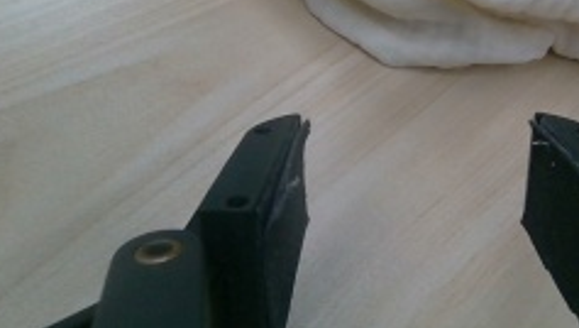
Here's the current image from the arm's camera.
Say which is nearer to the lens: the spot at pixel 506,30 or the spot at pixel 331,167. Answer: Closer: the spot at pixel 331,167
Which is at a greater distance from the camera, the spot at pixel 340,326 or the spot at pixel 279,45? Answer: Probably the spot at pixel 279,45.
is the spot at pixel 553,94 closer than 40cm to the camera Answer: Yes
